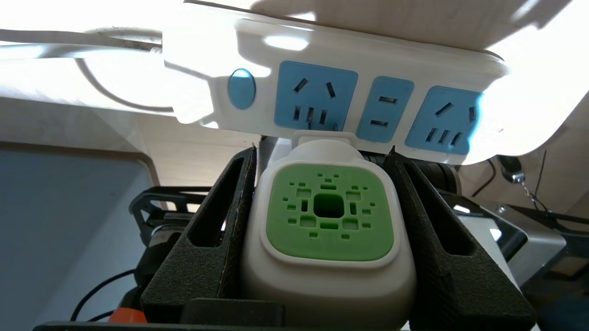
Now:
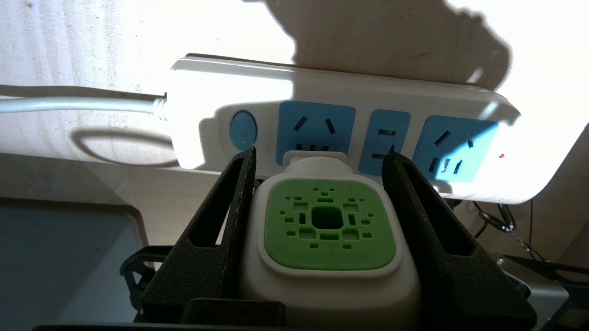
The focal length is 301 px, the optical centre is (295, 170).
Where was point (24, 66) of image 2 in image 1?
[28, 12]
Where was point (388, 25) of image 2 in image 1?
out of view
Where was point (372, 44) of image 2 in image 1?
out of view
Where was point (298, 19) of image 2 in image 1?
out of view
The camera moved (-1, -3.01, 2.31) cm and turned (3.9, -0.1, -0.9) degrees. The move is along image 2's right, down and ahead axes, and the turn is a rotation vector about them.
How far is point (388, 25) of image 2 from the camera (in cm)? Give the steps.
In image 1: out of view, so can't triangulate
Depth by eye ≈ 15.4 cm
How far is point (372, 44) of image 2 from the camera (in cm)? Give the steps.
In image 1: out of view, so can't triangulate
Depth by eye ≈ 15.9 cm
